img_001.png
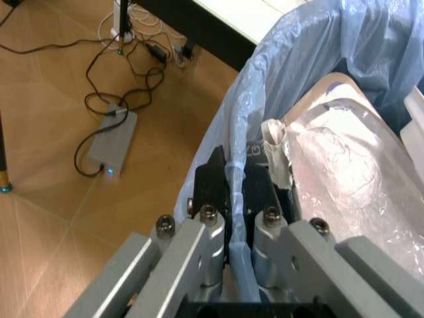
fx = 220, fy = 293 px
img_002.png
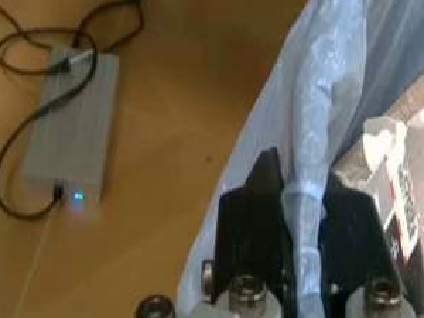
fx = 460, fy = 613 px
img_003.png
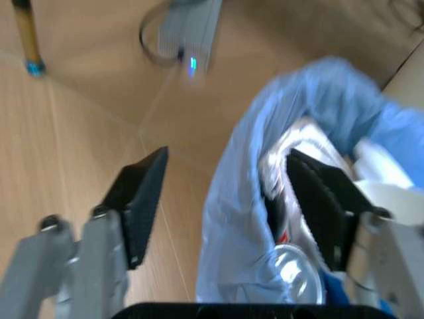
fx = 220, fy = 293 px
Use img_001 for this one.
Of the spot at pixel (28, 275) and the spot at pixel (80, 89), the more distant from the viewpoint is the spot at pixel (80, 89).
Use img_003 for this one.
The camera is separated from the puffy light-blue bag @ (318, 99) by 22.9 cm.
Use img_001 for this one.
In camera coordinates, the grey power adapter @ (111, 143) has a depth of 94.3 cm.
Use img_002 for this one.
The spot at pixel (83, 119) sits 91.3 cm from the camera.
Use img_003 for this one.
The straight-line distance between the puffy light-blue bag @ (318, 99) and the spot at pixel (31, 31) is 49.2 cm.
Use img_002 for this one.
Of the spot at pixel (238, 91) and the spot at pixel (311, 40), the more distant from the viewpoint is the spot at pixel (238, 91).
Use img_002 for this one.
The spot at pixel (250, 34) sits 116.4 cm from the camera.
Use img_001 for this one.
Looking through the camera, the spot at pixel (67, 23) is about 118.8 cm away.
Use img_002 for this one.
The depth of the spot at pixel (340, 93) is 12.4 cm.
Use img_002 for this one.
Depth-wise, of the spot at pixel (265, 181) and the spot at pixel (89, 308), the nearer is the spot at pixel (265, 181).
